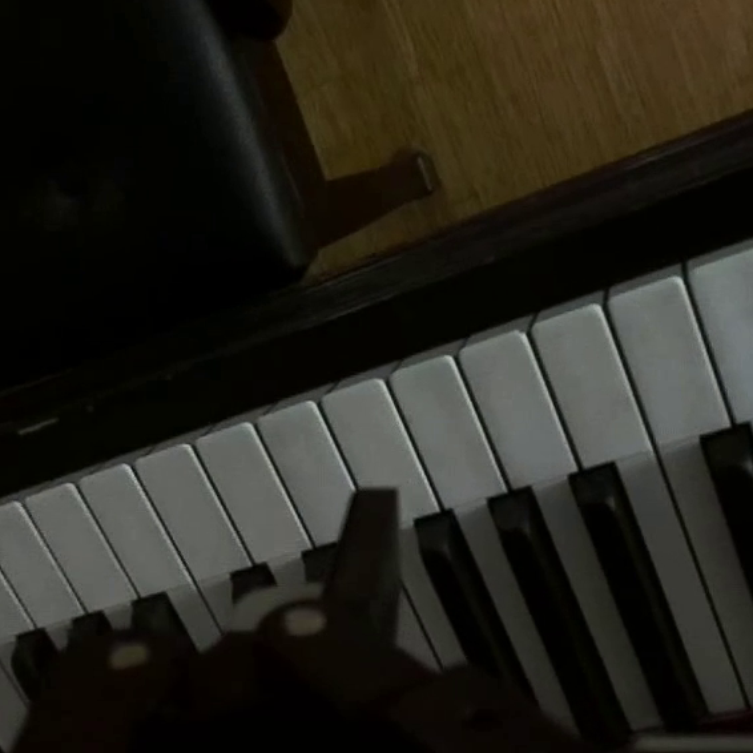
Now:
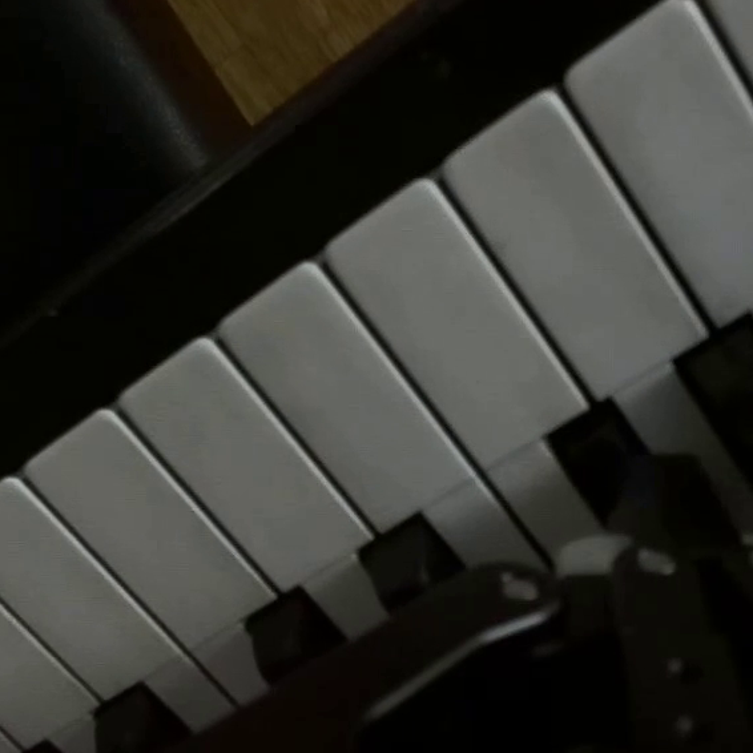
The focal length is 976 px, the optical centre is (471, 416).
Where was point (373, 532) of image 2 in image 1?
[313, 545]
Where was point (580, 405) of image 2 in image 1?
[437, 509]
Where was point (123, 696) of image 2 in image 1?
[152, 597]
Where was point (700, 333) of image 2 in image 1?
[504, 490]
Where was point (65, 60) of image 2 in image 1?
[199, 122]
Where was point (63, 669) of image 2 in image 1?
[123, 574]
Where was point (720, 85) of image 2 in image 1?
[534, 376]
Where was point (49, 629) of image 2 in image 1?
[122, 550]
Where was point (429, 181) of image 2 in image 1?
[383, 380]
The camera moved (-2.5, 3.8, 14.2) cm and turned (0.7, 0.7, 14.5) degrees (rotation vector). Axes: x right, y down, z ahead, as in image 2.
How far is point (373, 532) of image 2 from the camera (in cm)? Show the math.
Match in image 1: (313, 545)
Lens distortion: small
With the camera's turn undone = (313, 545) rotated by (-0.7, -0.7, -14.5) degrees = (340, 594)
Shift in y = 594 − 532 = 62 px
Pixels from centre = 594 − 416 = 178 px
Depth = (focal length × move down − pixels from centre × move ahead) ÷ shift = (976 × 3.8 − 178 × 14.2) ÷ 62 = (3708.8 − 2527.6) ÷ 62 = 1181.2 ÷ 62 = 19.1 cm
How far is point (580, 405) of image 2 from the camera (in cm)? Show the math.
Match in image 1: (437, 509)
Lens distortion: small
With the camera's turn undone = (437, 509) rotated by (-0.7, -0.7, -14.5) degrees = (451, 528)
Shift in x = 451 − 580 = -129 px
Pixels from centre = 451 − 471 = -20 px
Depth = (focal length × move right − pixels from centre × move ahead) ÷ shift = (976 × (-2.5) − (-20) × 14.2) ÷ (-129) = (-2440 − (-284)) ÷ (-129) = -2156 ÷ (-129) = 16.7 cm
